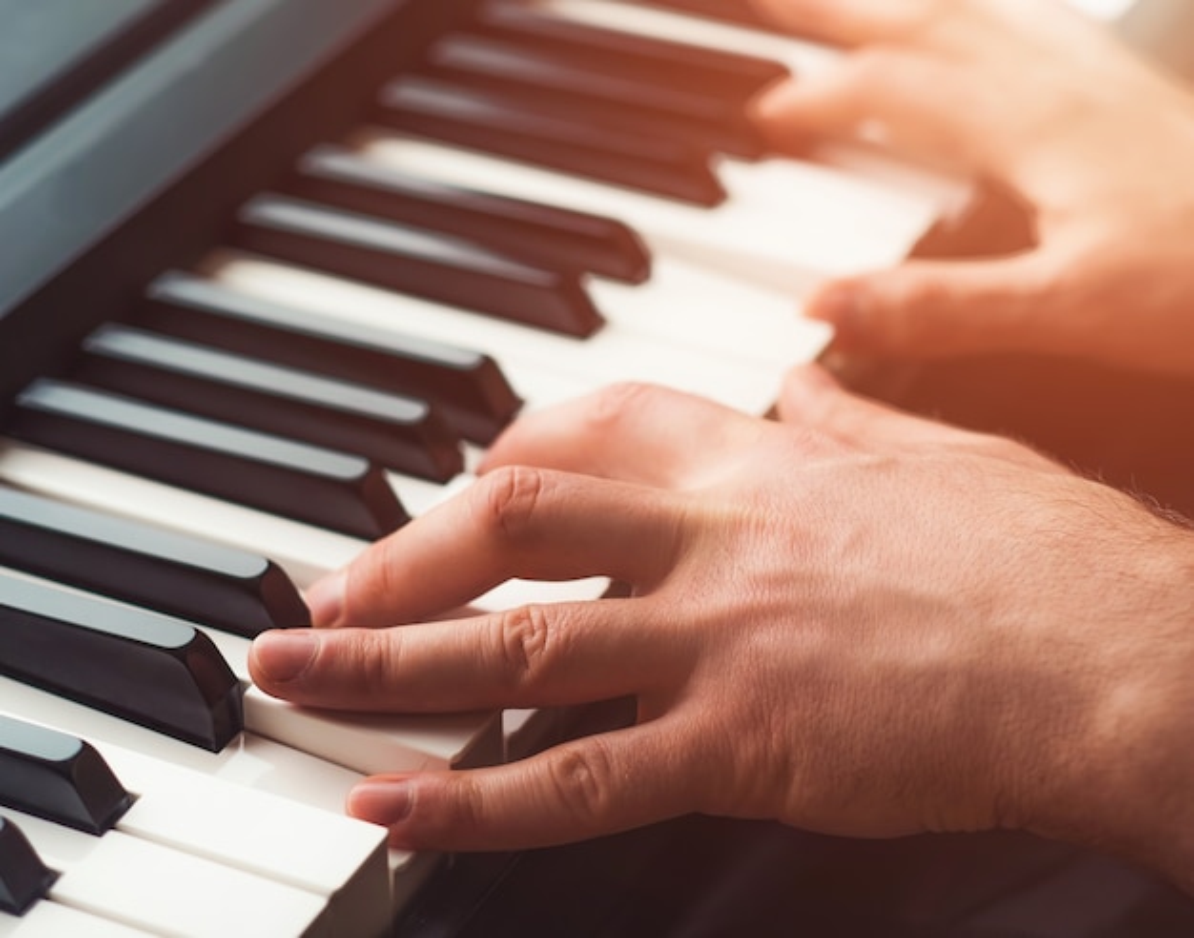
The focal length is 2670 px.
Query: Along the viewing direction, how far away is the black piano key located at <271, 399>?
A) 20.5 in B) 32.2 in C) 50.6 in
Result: A
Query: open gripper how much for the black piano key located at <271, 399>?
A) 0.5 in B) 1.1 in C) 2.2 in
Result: A
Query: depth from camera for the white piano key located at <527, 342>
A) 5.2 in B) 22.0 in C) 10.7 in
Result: B
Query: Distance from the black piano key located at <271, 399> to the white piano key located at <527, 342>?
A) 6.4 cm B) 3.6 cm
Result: A
